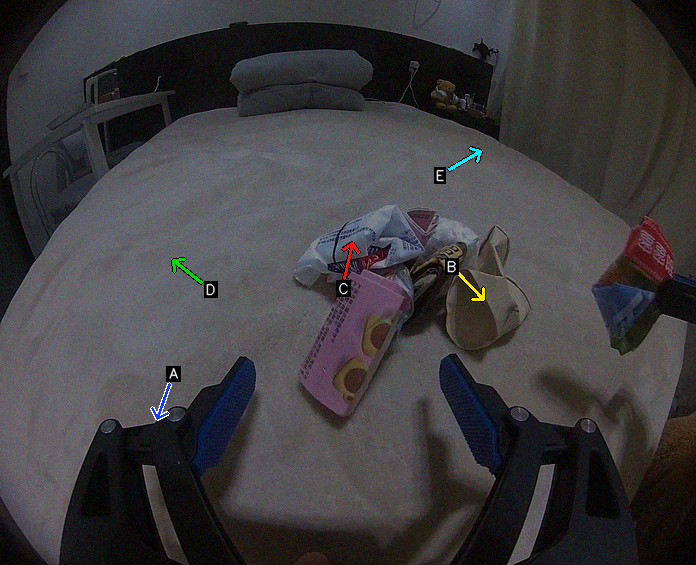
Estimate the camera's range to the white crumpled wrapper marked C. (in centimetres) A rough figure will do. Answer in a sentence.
I'd estimate 16 cm.
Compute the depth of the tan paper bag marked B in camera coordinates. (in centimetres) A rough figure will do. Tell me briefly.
Roughly 14 cm.
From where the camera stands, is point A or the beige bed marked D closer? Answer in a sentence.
The nearer one is point A.
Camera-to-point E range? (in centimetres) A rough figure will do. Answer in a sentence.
The depth is 61 cm.
